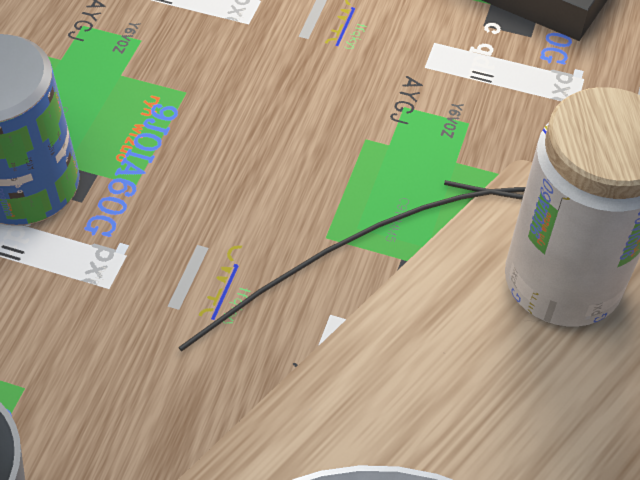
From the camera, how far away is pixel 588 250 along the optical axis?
0.623m

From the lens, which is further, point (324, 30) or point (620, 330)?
point (324, 30)

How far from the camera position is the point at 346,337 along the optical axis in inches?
27.17

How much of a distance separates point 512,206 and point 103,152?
0.938 feet

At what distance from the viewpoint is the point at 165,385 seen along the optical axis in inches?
26.36

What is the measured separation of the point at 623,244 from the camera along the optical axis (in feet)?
2.036

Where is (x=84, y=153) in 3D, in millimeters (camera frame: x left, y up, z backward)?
(165, 61, -774)

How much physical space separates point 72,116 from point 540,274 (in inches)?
13.93

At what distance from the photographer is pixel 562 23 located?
839 mm

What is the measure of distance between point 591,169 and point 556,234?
0.055m

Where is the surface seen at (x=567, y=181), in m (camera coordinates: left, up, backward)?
(-0.134, 0.032, -0.597)

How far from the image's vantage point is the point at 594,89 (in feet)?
2.021

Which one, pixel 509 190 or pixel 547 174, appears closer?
pixel 547 174

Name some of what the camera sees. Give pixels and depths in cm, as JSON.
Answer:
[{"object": "jar", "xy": [580, 211], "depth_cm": 59.9}]

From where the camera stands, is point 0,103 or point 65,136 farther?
point 65,136

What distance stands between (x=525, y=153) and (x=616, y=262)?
0.536 ft

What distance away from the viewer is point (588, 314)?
2.230ft

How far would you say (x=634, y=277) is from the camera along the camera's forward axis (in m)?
0.719
